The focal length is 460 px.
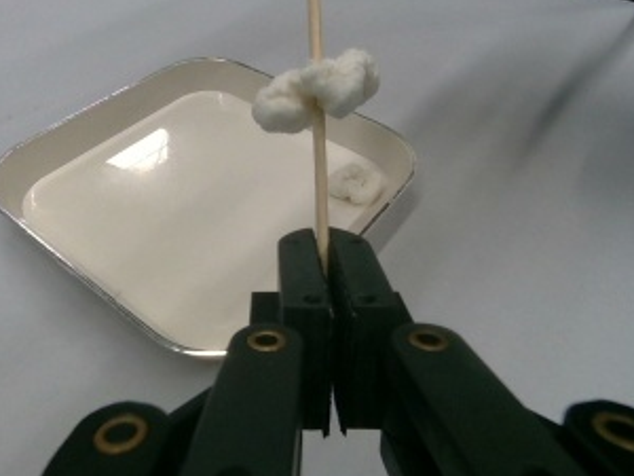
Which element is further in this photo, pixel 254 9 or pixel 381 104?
pixel 254 9

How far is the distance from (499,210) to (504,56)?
164 millimetres

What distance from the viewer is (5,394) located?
0.142m

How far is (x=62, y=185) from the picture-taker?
0.675ft

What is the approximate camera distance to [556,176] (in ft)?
0.815

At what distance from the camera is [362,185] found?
21.4cm

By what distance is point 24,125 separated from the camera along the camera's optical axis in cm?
23.5

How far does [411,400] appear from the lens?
2.50 inches

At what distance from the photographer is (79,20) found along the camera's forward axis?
32.1 cm

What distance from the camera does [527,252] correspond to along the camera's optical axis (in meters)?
0.210

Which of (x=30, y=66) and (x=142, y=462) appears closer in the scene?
(x=142, y=462)

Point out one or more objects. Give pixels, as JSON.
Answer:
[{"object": "thin wooden skewer", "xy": [320, 163]}]

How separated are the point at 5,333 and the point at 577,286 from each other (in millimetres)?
226

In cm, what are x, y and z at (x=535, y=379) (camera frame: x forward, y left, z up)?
(16.9, -7.7, -5.0)

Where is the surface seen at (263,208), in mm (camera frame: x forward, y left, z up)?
(209, 25, 13)

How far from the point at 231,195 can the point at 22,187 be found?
0.095m

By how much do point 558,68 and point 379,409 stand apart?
327 millimetres

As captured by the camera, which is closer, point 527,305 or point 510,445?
point 510,445
